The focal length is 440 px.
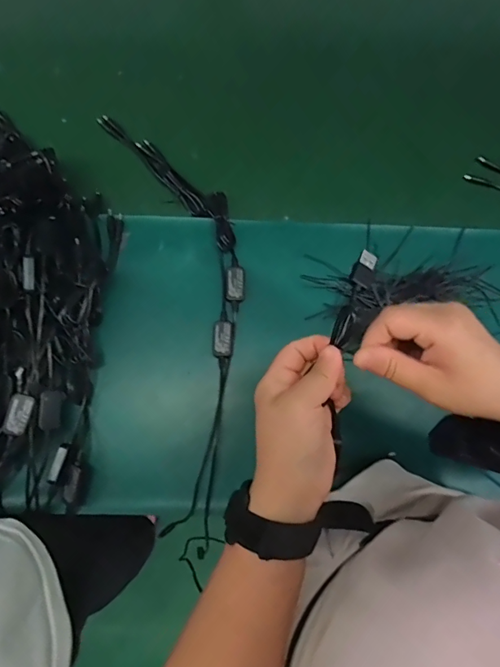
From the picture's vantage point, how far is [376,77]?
802 mm

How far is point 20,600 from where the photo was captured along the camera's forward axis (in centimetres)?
34.6

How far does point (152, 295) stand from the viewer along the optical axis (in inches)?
20.69

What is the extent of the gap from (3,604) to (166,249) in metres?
0.378

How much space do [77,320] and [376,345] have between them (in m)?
0.331

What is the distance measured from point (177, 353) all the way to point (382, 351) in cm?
28.4

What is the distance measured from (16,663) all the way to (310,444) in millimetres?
274

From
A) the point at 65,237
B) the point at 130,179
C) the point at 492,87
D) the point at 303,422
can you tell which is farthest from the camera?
the point at 492,87

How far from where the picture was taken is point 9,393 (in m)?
0.470

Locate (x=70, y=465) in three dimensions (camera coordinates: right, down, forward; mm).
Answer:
(-191, 140, 473)

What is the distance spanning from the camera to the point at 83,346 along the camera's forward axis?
488mm

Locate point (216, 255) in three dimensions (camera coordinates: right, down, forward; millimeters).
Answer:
(-40, -95, 543)

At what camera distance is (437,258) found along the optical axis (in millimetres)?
545

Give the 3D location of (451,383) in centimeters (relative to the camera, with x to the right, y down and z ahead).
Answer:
(12.5, 3.1, 27.5)

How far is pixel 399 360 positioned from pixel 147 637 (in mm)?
1171

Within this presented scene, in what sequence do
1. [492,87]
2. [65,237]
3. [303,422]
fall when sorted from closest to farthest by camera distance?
[303,422] < [65,237] < [492,87]

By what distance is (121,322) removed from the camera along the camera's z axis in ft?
1.696

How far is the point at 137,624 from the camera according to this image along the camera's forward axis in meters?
1.117

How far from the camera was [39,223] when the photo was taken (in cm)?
49.0

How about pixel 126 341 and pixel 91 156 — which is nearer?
pixel 126 341

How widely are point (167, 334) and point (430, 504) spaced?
320 millimetres

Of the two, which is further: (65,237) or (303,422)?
(65,237)
